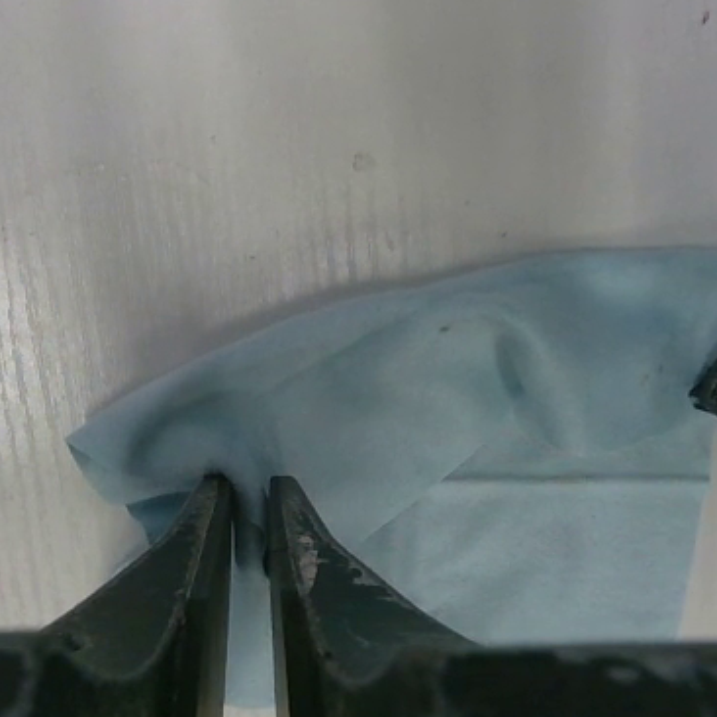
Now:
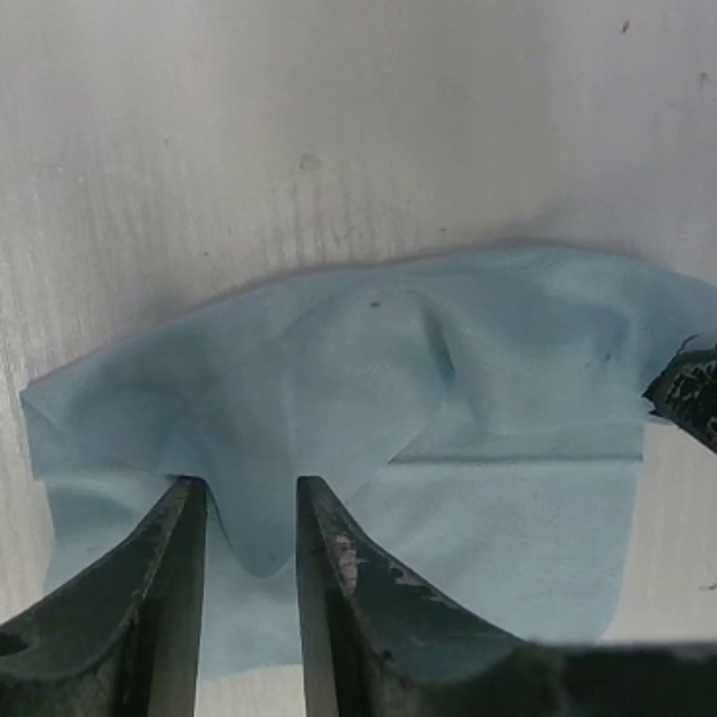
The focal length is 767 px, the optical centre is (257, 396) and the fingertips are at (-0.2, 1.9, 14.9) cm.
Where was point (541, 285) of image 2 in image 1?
[607, 292]
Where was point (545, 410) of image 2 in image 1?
[608, 427]
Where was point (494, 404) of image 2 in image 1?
[558, 422]
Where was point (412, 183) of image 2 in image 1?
[472, 184]
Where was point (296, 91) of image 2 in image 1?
[350, 86]
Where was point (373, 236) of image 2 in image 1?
[429, 240]
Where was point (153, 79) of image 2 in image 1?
[199, 73]
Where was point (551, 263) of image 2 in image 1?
[617, 267]
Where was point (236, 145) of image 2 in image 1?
[285, 144]
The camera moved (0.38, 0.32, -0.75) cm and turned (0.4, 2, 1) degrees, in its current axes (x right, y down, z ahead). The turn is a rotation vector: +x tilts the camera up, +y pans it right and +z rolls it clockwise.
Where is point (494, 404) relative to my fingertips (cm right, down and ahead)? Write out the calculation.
In image 1: (558, 422)
Lens distortion: small
Corrected for the turn = (558, 422) rotated by (-0.4, -2, -1) degrees = (528, 422)
Shift in x = 528 - 494 = 34 px
Pixels from centre = 528 - 257 = 271 px
Depth = (focal length * move right - pixels from centre * move ahead) / shift = (767 * 0.38 - 271 * (-0.75)) / 34 = (291.46 - (-203.25)) / 34 = 494.71 / 34 = 14.6 cm
Right of the camera = (x - centre x) * depth / focal length = (494 - 257) * 14.6 / 767 = 4.5 cm
Down from the camera = (y - centre y) * depth / focal length = (404 - 396) * 14.6 / 767 = 0.2 cm
Offset = (right, down, depth) - fingertips = (4.5, 0.2, 14.6) - (-0.2, 1.9, 14.9) = (4.7, -1.7, -0.3) cm
If I closed now, would that point be between the fingertips? maybe
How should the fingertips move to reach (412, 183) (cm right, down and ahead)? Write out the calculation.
In image 1: (472, 184)
Lens distortion: small
Corrected for the turn = (472, 184) rotated by (-0.4, -2, -1) degrees = (439, 188)
Shift in x = 439 - 412 = 27 px
Pixels from centre = 439 - 257 = 182 px
Depth = (focal length * move right - pixels from centre * move ahead) / shift = (767 * 0.38 - 182 * (-0.75)) / 27 = (291.46 - (-136.5)) / 27 = 427.96 / 27 = 15.9 cm
Right of the camera = (x - centre x) * depth / focal length = (412 - 257) * 15.9 / 767 = 3.2 cm
Down from the camera = (y - centre y) * depth / focal length = (183 - 396) * 15.9 / 767 = -4.4 cm
Offset = (right, down, depth) - fingertips = (3.2, -4.4, 15.9) - (-0.2, 1.9, 14.9) = (3.4, -6.3, 1.0) cm
If I closed now, would that point be between the fingertips? no
